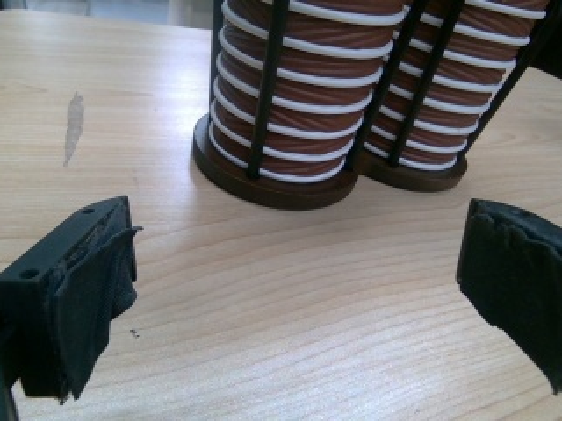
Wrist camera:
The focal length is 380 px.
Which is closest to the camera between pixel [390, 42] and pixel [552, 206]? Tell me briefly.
Pixel [390, 42] is in front.

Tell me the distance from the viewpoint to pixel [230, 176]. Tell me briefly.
The depth is 20.6 centimeters.

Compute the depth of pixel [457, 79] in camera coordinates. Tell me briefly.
22.4 centimeters, roughly.

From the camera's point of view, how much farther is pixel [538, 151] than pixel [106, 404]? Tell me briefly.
Approximately 25.6 centimeters.

